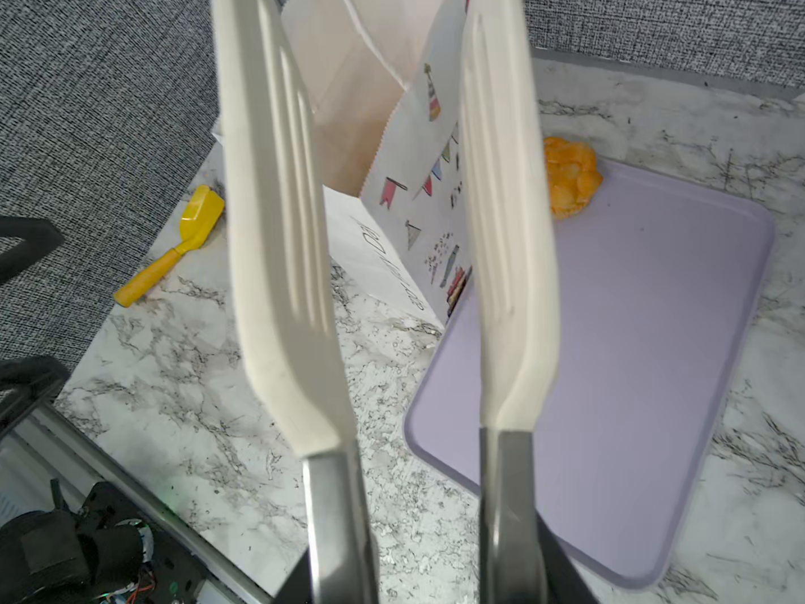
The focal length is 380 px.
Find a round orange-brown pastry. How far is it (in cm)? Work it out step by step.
Position in the image: (575, 179)
Opposite edges: (571, 142), (578, 211)
Span in the image = √((578 − 571)² + (211 − 142)²) = 69 px
True span ≈ 7.2 cm
Distance = focal length × true span ÷ span in the image = 380 × 7.2 ÷ 69 = 39.7 cm
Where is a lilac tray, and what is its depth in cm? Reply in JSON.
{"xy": [666, 247], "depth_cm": 40.8}
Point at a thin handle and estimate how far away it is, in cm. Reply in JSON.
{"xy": [145, 280], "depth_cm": 55.1}
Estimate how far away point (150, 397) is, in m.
0.51
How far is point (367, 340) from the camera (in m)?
0.46
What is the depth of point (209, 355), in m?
0.51
